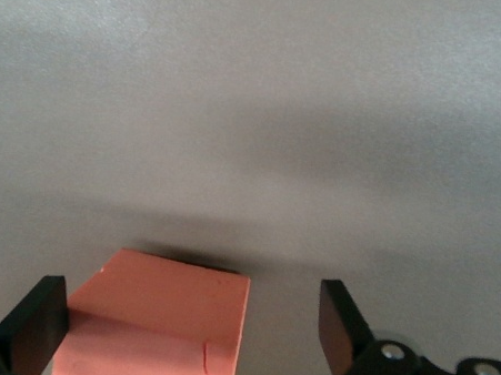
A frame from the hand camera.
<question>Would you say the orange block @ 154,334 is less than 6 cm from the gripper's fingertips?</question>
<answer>Yes</answer>
